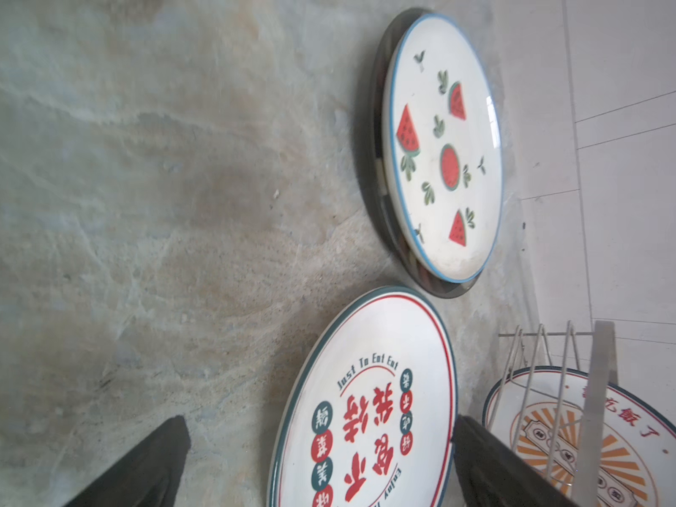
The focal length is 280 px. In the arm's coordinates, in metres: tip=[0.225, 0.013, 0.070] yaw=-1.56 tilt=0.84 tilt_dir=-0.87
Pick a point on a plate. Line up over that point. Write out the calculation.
Plate: at (363, 448)
Going straight down, the gripper lands at: (229, 379)
Error right in the image ≈ 0.099 m
Error up in the image ≈ -0.067 m
Image right, in the arm's axes = (cos(yaw), sin(yaw)) = (cos(-1.56), sin(-1.56)) = (0.011, -1.000)
Image up, in the arm's axes = (-sin(yaw), cos(yaw)) = (1.000, 0.011)
Move = error right * image right + error up * image up = 0.099 * (0.011, -1.000) + (-0.067) * (1.000, 0.011) = (-0.066, -0.100) m
New position = tip + move = (0.225, 0.013) + (-0.066, -0.100) = (0.159, -0.087) m
Distance to move = sqrt((-0.066)^2 + (-0.100)^2) = 0.120 m
Lined up before the move (within 0.02 m)? 0.120 >= 0.02, so no
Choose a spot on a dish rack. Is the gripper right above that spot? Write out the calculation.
Dish rack: at (602, 374)
Going straight down, the gripper lands at: (229, 379)
Error right in the image ≈ 0.328 m
Error up in the image ≈ -0.041 m
Image right, in the arm's axes = (cos(yaw), sin(yaw)) = (cos(-1.56), sin(-1.56)) = (0.011, -1.000)
Image up, in the arm's axes = (-sin(yaw), cos(yaw)) = (1.000, 0.011)
Move = error right * image right + error up * image up = 0.328 * (0.011, -1.000) + (-0.041) * (1.000, 0.011) = (-0.037, -0.328) m
New position = tip + move = (0.225, 0.013) + (-0.037, -0.328) = (0.188, -0.315) m
Distance to move = sqrt((-0.037)^2 + (-0.328)^2) = 0.330 m
Lined up (within 0.02 m)? 0.330 >= 0.02, so no
